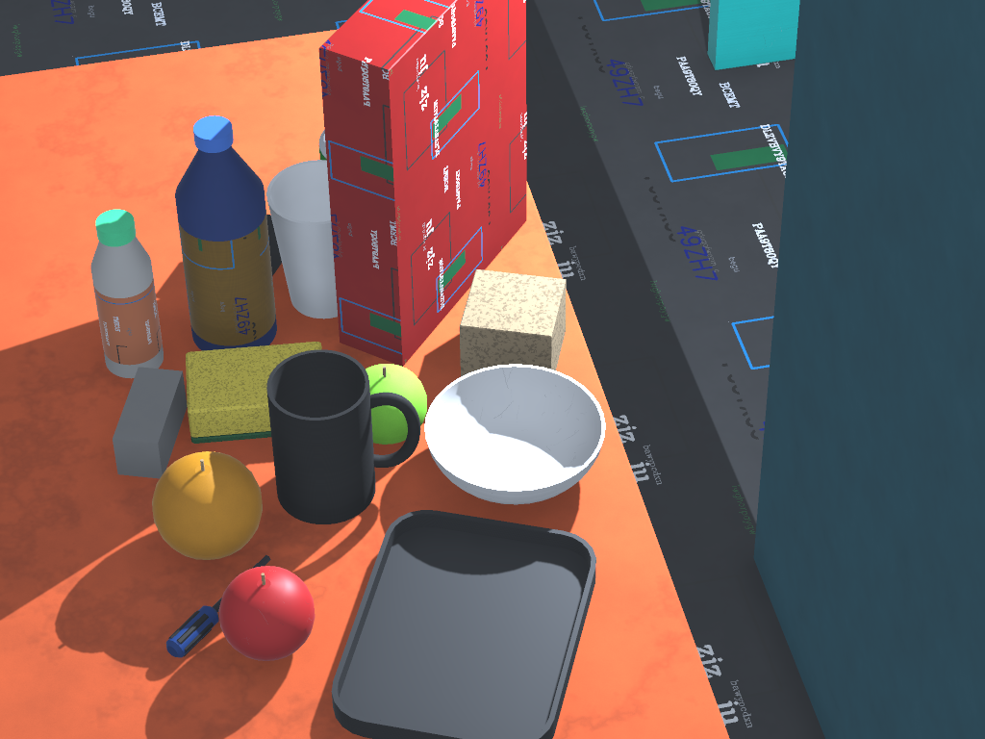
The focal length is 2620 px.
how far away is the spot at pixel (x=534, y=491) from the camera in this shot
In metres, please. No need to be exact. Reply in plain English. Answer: That's 2.0 m.
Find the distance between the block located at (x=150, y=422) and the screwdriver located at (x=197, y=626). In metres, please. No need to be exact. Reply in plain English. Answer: It comes to 0.2 m.
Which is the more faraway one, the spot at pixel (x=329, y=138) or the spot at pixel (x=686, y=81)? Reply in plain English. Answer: Farther: the spot at pixel (x=686, y=81)
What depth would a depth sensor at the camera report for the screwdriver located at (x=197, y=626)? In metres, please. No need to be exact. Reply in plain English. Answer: Roughly 1.9 m from the viewpoint.
